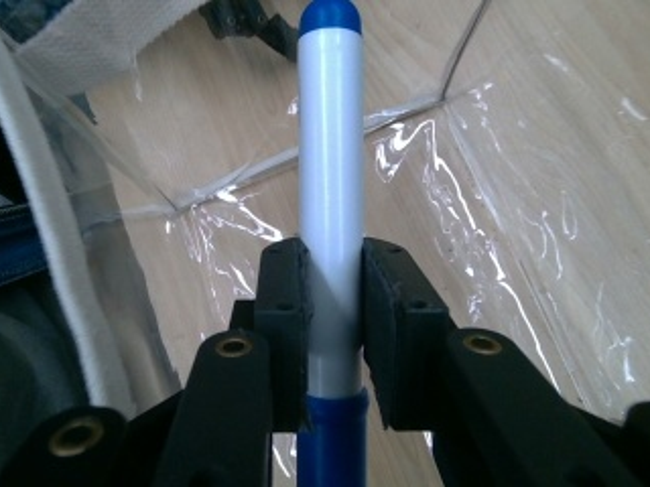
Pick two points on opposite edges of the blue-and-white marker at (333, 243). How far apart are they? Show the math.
Actual size ≈ 1.3 cm
Opposite edges: (307, 243), (360, 243)
Apparent size = 360 − 307 = 53 px
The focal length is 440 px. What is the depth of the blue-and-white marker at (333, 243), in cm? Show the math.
Distance from the camera = focal length × actual size / apparent size = 440 × 1.3 / 53 = 10.8 cm
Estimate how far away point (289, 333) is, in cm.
7.4
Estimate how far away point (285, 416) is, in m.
0.076
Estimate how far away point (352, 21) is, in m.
0.119
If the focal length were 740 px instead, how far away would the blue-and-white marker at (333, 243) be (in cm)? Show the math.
Distance from the camera = focal length × actual size / apparent size = 740 × 1.3 / 53 = 18.2 cm
